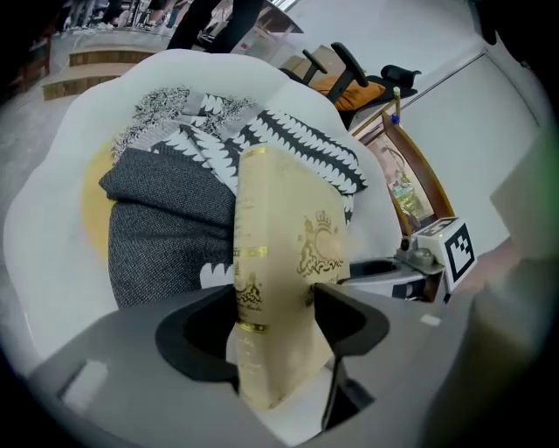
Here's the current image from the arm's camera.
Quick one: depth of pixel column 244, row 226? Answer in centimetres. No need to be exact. I'd estimate 8 cm.
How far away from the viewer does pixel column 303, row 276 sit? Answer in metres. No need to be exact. About 0.09 m.
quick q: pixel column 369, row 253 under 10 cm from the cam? No.
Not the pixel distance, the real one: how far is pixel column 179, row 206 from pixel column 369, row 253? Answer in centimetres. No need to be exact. Approximately 42 cm.
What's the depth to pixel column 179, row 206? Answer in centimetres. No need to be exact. I'd say 14 cm.
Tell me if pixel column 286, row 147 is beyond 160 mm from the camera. Yes.
